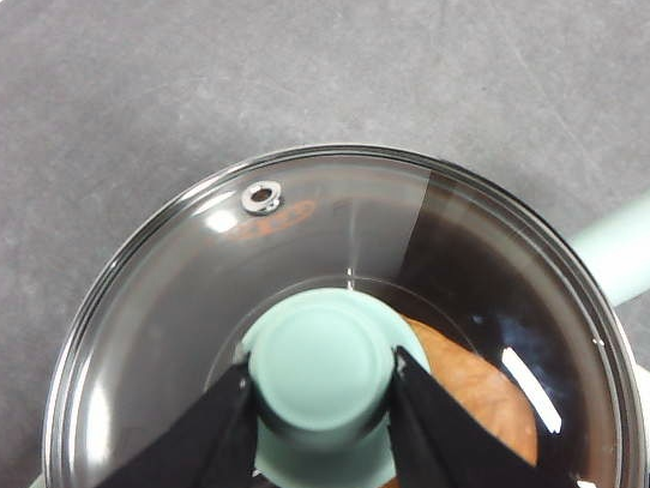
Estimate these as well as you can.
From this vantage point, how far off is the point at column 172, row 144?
35.8 cm
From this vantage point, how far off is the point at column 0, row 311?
32.5 cm
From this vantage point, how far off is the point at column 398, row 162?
18.2 cm
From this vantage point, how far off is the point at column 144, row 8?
40.5 cm
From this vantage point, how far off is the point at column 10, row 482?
28.8 cm
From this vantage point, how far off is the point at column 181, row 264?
17.1 cm
